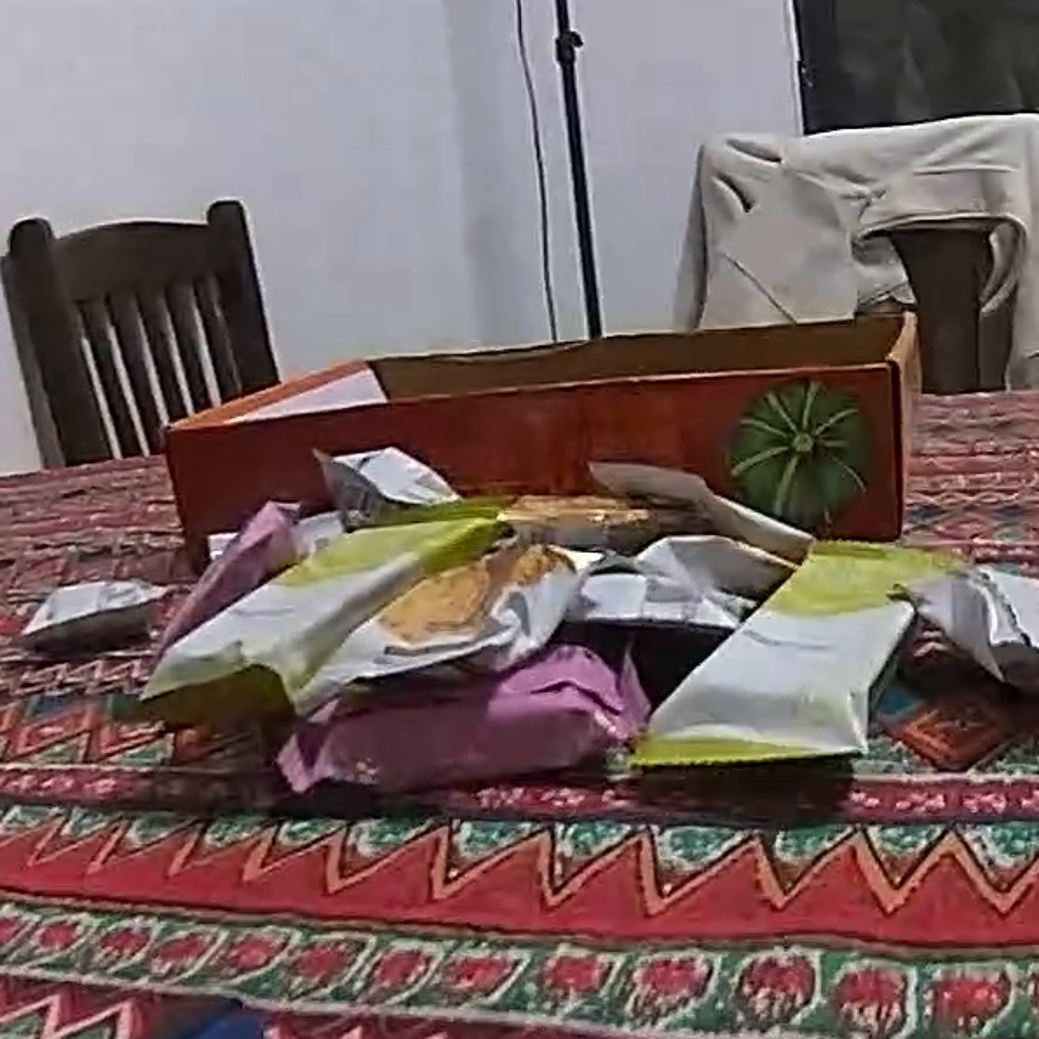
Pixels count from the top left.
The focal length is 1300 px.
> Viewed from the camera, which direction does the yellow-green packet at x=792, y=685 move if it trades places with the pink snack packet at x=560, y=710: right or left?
left
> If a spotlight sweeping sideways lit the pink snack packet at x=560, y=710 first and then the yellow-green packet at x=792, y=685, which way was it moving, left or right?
right
